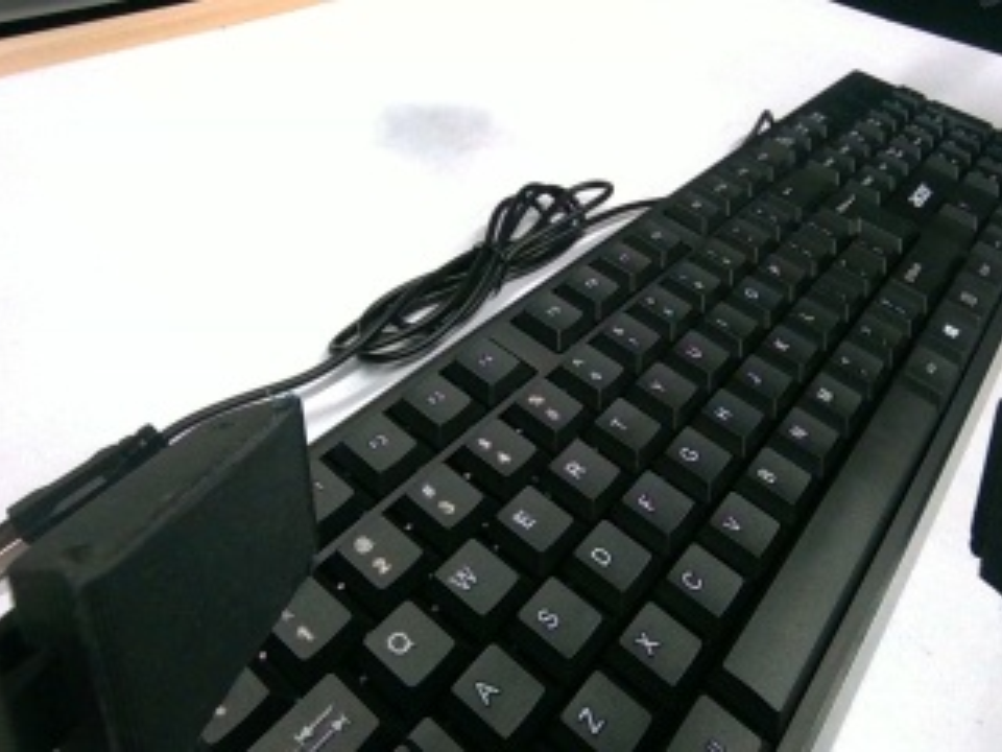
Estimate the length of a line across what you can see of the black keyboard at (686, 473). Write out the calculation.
True size ≈ 13.1 cm
Endpoints: (436, 358), (894, 569)
Size in pixels = √((894 - 436)² + (569 - 358)²) = 504 px
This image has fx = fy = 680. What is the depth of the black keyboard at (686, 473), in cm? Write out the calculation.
Depth = focal length · true size / size in pixels = 680 · 13.1 / 504 = 17.7 cm
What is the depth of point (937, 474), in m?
0.191
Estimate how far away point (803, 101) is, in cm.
38.4
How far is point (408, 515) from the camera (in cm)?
15.6
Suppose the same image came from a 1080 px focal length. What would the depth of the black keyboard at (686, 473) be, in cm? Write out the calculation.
Depth = focal length · true size / size in pixels = 1080 · 13.1 / 504 = 28.1 cm
